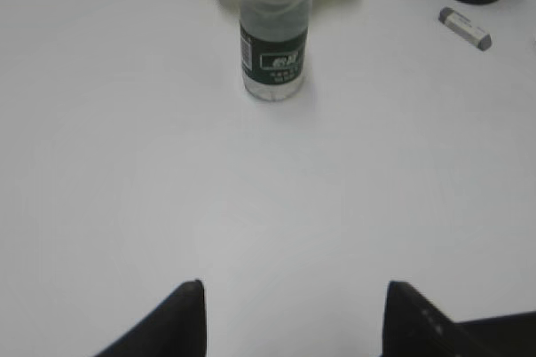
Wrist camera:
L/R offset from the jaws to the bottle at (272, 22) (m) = 0.013 to the left
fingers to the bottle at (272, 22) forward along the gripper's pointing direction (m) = 0.265
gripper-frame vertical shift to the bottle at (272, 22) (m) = 0.076 up
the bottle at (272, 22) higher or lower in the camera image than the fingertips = higher
